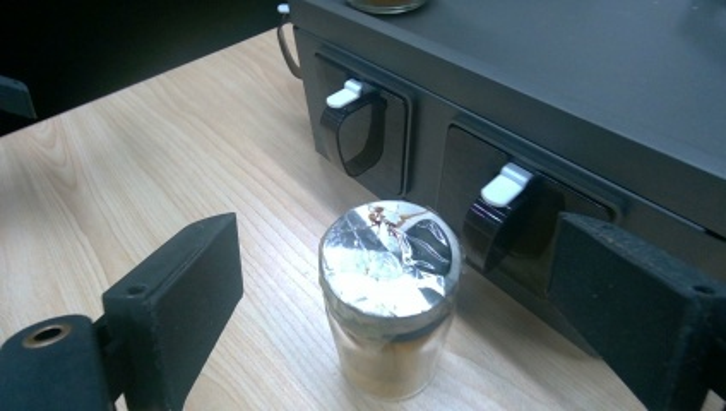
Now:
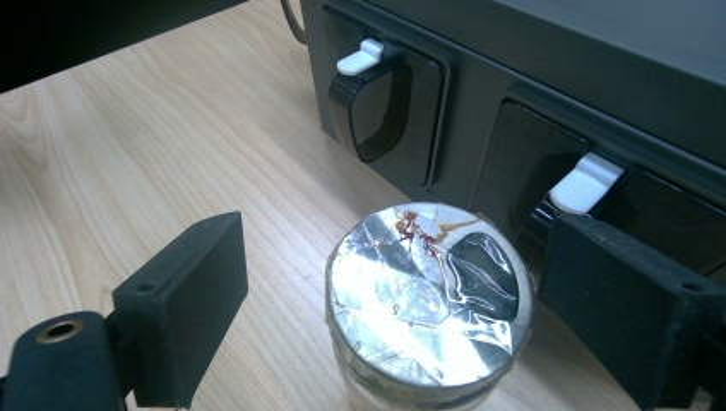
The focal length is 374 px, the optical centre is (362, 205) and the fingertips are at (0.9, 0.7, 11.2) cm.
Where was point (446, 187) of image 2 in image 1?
[416, 194]
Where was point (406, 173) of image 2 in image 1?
[386, 185]
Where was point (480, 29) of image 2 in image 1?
[432, 73]
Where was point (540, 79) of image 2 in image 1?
[475, 111]
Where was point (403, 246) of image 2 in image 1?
[373, 230]
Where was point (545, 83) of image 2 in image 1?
[478, 114]
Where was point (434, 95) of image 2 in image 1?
[401, 122]
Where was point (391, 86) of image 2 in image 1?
[371, 115]
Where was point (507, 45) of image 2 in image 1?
[451, 84]
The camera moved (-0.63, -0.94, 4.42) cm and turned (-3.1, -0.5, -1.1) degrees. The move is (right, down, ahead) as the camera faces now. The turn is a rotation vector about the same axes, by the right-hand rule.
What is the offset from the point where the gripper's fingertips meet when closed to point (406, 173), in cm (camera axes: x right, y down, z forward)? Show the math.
Same point in image 1: (386, 185)
Lens distortion: small
Corrected for the turn = (386, 185) rotated by (3.1, 0.5, 1.1) degrees = (390, 165)
Disparity in x = 390 − 406 = -16 px
Pixels from centre = 390 − 362 = 28 px
Depth = (focal length × move right − pixels from centre × move ahead) ÷ disparity = (374 × (-0.63) − 28 × 4.42) ÷ (-16) = (-235.62 − 123.76) ÷ (-16) = -359.38 ÷ (-16) = 22.5 cm
Right of the camera = (x − centre x) × depth ÷ focal length = (406 − 362) × 22.5 ÷ 374 = 2.6 cm
Down from the camera = (y − centre y) × depth ÷ focal length = (173 − 205) × 22.5 ÷ 374 = -1.9 cm
From the fingertips = (right, down, depth) − fingertips = (2.6, -1.9, 22.5) − (0.9, 0.7, 11.2) = (1.7, -2.6, 11.3) cm
Is that point where the fingertips would close? no
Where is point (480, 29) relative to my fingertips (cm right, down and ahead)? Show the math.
Same point in image 1: (432, 73)
Lens distortion: small
Corrected for the turn = (432, 73) rotated by (3.1, 0.5, 1.1) degrees = (440, 51)
Disparity in x = 440 − 480 = -40 px
Pixels from centre = 440 − 362 = 78 px
Depth = (focal length × move right − pixels from centre × move ahead) ÷ disparity = (374 × (-0.63) − 78 × 4.42) ÷ (-40) = (-235.62 − 344.76) ÷ (-40) = -580.38 ÷ (-40) = 14.5 cm
Right of the camera = (x − centre x) × depth ÷ focal length = (480 − 362) × 14.5 ÷ 374 = 4.6 cm
Down from the camera = (y − centre y) × depth ÷ focal length = (29 − 205) × 14.5 ÷ 374 = -6.8 cm
From the fingertips = (right, down, depth) − fingertips = (4.6, -6.8, 14.5) − (0.9, 0.7, 11.2) = (3.7, -7.5, 3.3) cm
Is that point where the fingertips would close? no
